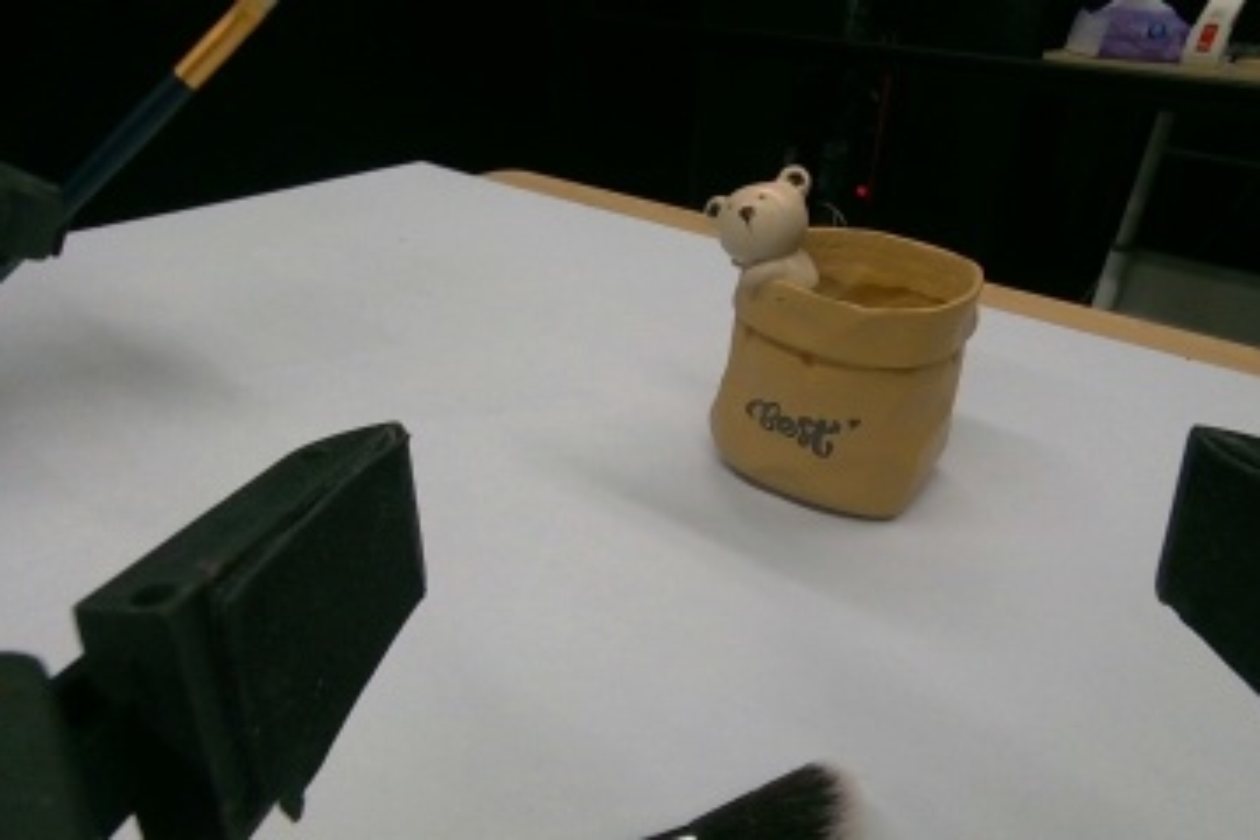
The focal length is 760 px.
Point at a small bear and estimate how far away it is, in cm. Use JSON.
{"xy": [761, 218], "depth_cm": 22.2}
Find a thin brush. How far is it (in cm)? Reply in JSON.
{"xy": [806, 806], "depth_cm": 14.8}
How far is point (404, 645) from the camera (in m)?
0.203
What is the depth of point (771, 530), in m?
0.250
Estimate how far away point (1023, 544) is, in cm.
24.7
